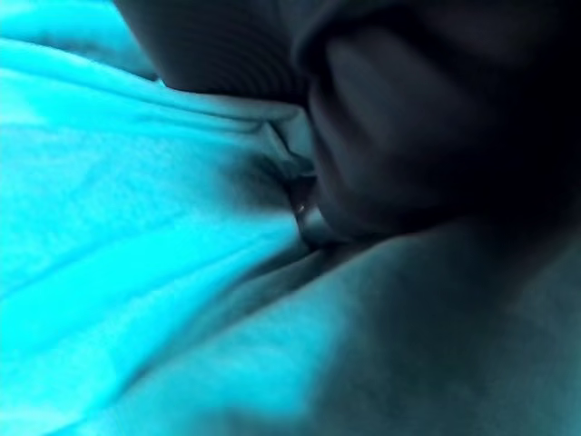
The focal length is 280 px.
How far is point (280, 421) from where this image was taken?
7.3 cm

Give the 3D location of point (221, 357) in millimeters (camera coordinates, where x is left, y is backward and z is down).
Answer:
(21, -82, 36)

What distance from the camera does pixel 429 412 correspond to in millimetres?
64

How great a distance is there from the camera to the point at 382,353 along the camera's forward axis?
0.217ft

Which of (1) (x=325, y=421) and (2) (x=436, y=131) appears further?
(1) (x=325, y=421)

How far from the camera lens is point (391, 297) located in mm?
72

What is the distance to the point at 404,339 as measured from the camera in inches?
2.58

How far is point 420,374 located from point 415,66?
0.220 ft

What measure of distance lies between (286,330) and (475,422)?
0.152 ft

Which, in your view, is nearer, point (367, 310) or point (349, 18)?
point (349, 18)

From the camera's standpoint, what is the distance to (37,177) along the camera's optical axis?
83 mm

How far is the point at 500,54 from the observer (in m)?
0.072

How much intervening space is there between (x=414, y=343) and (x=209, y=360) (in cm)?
5.7

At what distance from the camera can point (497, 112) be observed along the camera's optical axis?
5.3 centimetres

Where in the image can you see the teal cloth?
[137, 228]

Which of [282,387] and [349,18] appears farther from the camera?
[282,387]

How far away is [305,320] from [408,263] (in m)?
0.032

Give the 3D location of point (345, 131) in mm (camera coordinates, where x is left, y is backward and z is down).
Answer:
(-12, -69, -25)
